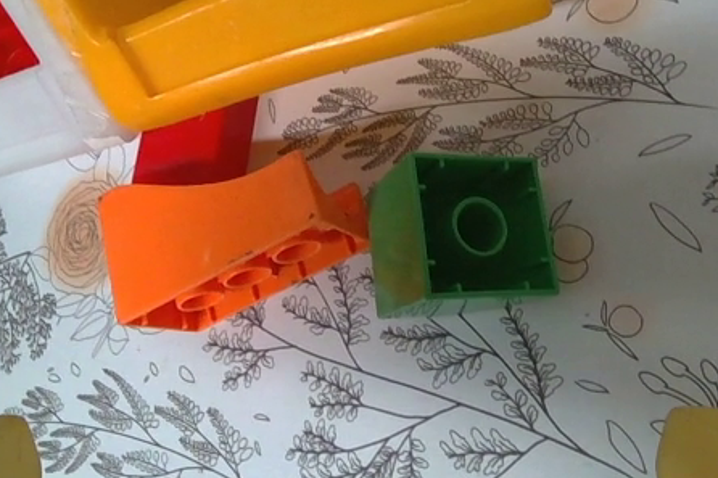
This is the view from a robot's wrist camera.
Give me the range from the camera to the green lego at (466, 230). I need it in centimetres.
14.0cm
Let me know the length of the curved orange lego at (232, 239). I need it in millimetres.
69mm
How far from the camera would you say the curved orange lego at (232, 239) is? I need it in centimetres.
14.9cm
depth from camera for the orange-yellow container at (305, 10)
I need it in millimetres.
147mm
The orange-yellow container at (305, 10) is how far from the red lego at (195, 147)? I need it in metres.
0.057m
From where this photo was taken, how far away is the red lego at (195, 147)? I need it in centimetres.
18.3cm
